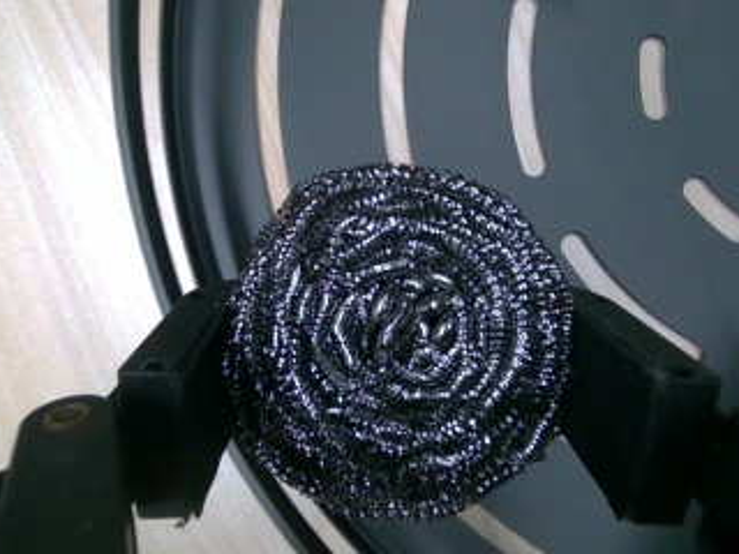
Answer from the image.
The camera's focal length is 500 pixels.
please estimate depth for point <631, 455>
3 inches
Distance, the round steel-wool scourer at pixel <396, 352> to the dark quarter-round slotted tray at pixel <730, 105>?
6 inches
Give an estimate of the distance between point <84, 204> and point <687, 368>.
7 inches
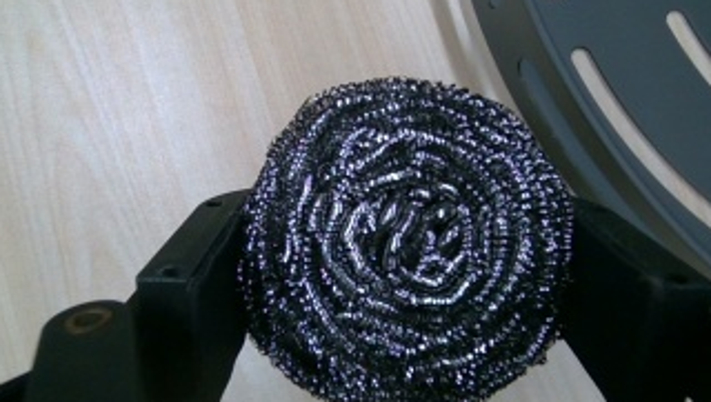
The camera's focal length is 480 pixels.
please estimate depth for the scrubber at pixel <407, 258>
3 inches
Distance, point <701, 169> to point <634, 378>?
6 inches
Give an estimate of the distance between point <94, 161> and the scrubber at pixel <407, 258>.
6 inches
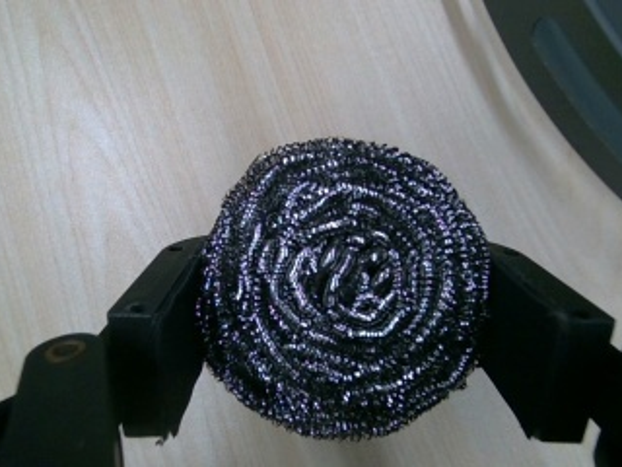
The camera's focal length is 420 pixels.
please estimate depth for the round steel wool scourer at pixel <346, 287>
3 inches
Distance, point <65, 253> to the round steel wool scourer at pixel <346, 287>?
5 inches
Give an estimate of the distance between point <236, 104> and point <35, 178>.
3 inches
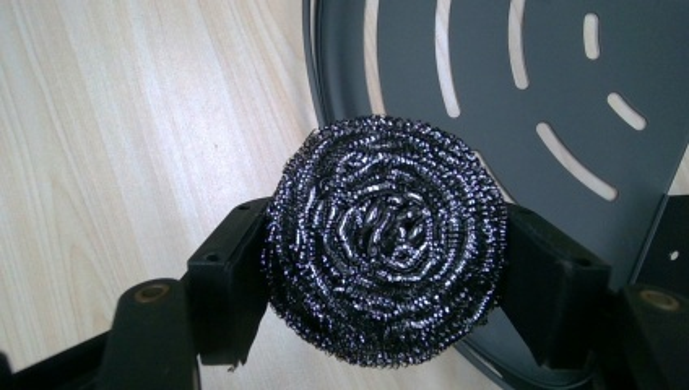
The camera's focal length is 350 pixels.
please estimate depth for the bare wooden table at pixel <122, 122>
8 inches
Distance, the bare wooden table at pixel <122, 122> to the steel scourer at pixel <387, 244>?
8 inches
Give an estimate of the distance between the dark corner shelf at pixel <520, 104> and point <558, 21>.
2 inches
